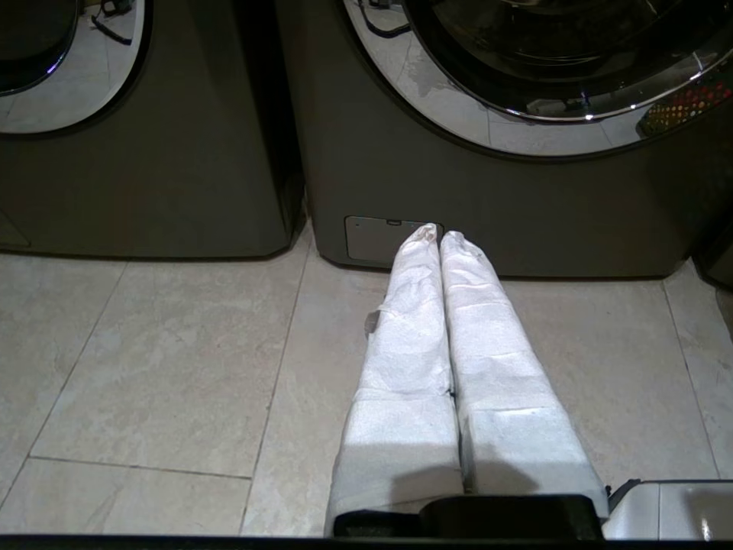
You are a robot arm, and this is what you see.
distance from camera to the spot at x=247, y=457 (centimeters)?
~76.6cm
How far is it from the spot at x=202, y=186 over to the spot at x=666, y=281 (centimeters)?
~87.1cm
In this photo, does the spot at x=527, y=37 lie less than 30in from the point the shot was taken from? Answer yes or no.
yes
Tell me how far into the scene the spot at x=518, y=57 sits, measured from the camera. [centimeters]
~63.0cm
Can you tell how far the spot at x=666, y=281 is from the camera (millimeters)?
~927mm
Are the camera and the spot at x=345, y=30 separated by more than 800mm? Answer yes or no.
no
